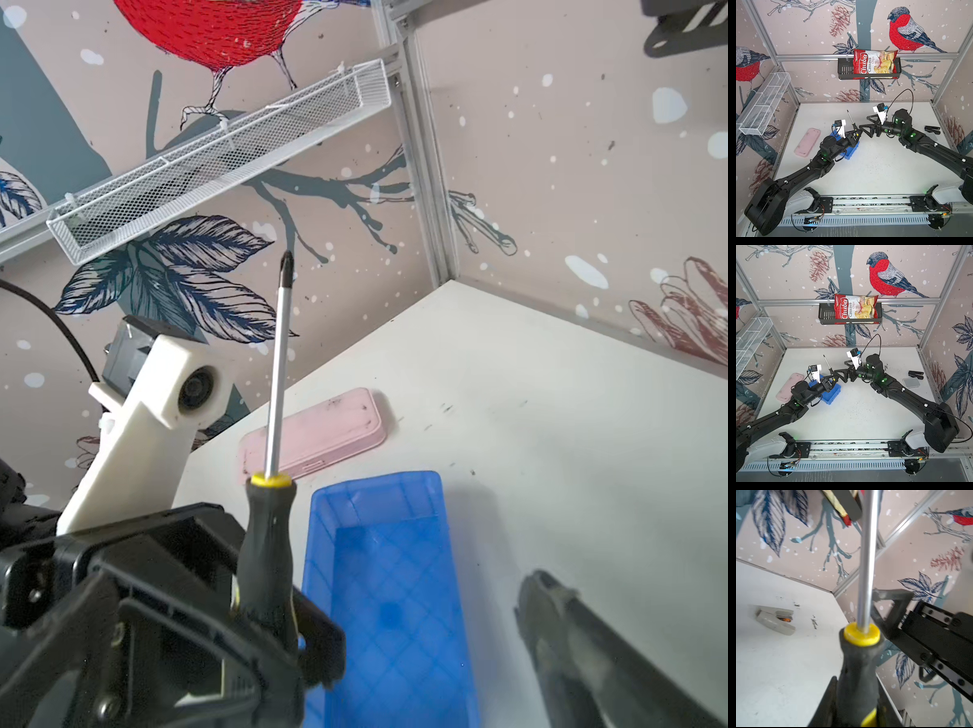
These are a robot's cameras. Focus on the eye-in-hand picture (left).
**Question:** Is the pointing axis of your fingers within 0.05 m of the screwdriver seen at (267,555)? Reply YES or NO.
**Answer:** YES

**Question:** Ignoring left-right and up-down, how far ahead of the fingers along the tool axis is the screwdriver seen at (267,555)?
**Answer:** Around 3.2 cm forward.

